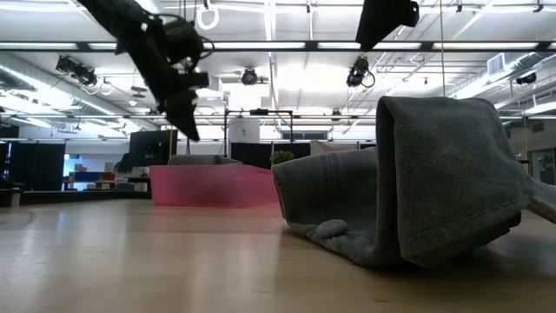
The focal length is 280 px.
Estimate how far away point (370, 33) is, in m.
0.35
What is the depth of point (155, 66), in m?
0.51
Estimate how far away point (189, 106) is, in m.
0.53
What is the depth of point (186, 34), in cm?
54.6
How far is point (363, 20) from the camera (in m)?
0.35
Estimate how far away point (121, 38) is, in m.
0.49
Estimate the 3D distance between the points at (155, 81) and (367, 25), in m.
0.38
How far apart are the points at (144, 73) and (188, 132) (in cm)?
13.0
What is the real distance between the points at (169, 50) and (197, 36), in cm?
6.3
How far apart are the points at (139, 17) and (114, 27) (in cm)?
5.0
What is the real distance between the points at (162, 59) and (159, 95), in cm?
6.5
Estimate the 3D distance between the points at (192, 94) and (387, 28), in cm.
31.8
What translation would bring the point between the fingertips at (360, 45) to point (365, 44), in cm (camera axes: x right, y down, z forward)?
0.8, -0.4, 0.8
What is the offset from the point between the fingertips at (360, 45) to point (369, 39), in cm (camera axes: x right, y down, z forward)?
1.3, -1.0, 0.6
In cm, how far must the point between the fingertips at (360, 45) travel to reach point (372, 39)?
2.0
